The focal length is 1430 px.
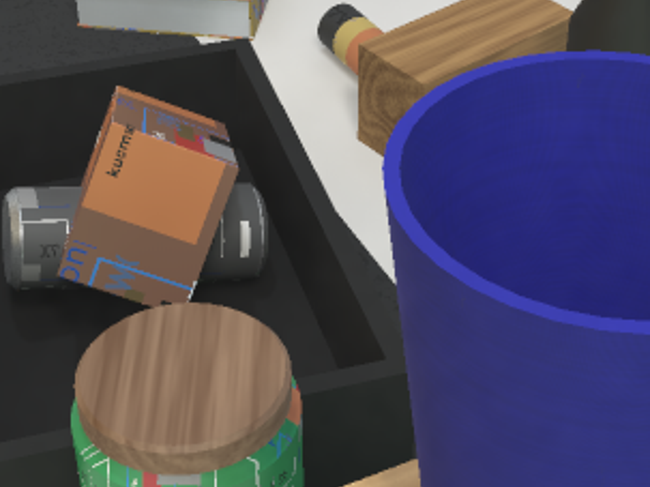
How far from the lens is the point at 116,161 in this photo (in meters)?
0.666

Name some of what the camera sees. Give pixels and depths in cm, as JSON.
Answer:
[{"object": "box", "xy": [149, 202], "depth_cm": 67.3}, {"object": "cup", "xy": [591, 412], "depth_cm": 22.9}]

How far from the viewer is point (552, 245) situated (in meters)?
0.298

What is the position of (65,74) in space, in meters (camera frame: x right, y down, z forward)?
(-0.149, -0.097, 0.823)

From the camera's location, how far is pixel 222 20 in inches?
39.09

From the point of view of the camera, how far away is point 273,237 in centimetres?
82.0

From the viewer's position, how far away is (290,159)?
75.5 cm

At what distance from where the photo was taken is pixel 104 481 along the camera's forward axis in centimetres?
51.3

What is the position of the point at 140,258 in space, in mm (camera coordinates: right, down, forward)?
(-87, 7, 679)

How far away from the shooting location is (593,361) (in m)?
0.220

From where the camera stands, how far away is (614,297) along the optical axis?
303 millimetres
